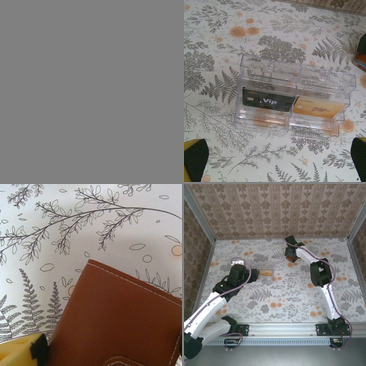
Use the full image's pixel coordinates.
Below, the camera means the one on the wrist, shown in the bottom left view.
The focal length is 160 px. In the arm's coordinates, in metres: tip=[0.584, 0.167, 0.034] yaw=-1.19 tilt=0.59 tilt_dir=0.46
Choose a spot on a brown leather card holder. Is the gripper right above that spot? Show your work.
Brown leather card holder: pixel (122, 316)
Spot straight below the gripper: (113, 340)
Offset right in the picture ≈ 0.006 m
Offset up in the picture ≈ 0.014 m
Picture right, in the arm's axes = (cos(yaw), sin(yaw)) = (cos(-1.19), sin(-1.19)) = (0.372, -0.928)
Picture up, in the arm's axes = (-sin(yaw), cos(yaw)) = (0.928, 0.372)
Move = offset right × picture right + offset up × picture up = 0.006 × (0.372, -0.928) + 0.014 × (0.928, 0.372) = (0.015, 0.000) m
Goal = tip + move = (0.584, 0.167) + (0.015, 0.000) = (0.599, 0.167) m
Distance to move = √(0.015² + 0.000²) = 0.015 m
Lined up (within 0.02 m)? 0.015 < 0.02, so yes
